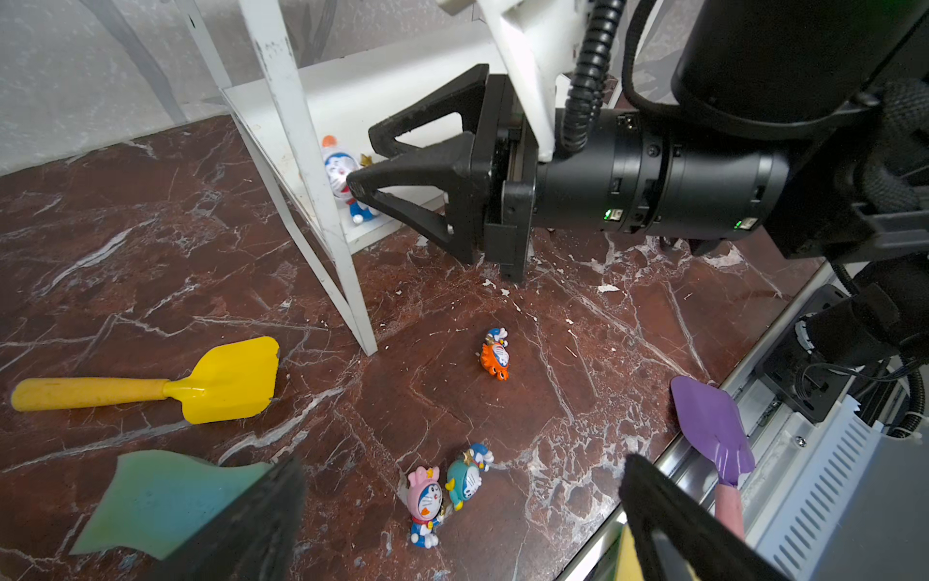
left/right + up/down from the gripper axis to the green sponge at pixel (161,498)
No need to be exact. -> 22 cm left / 15 cm down
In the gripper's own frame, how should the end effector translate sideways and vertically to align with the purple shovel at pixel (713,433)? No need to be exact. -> 24 cm right / 16 cm down
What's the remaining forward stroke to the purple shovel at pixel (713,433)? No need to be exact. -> Approximately 15 cm
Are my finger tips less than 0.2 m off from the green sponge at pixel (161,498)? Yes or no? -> No
